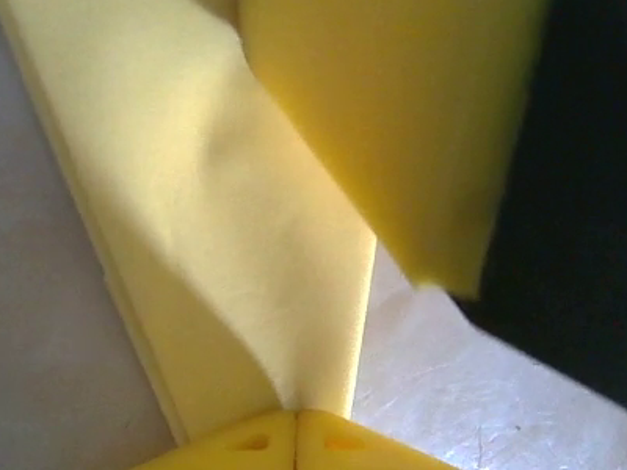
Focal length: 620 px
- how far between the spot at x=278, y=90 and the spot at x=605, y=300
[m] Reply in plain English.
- Straight-line distance, the spot at x=278, y=90 to the spot at x=605, y=300: 0.036 m.
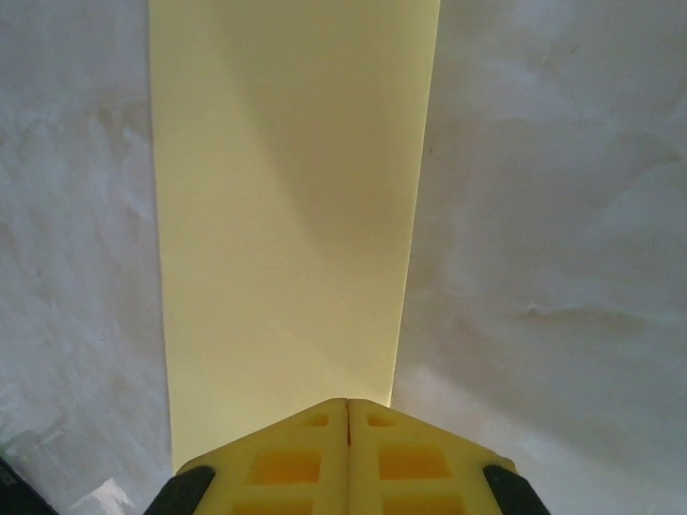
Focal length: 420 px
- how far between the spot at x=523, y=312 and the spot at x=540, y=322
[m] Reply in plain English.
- Straight-line distance, the spot at x=523, y=312 to the spot at x=540, y=322: 0.004 m.
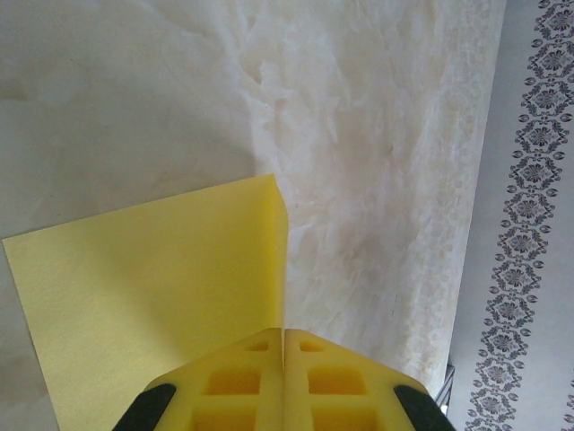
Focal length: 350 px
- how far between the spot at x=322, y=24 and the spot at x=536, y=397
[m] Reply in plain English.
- Straight-line distance, the spot at x=322, y=24 to the spot at x=536, y=397: 0.701 m.
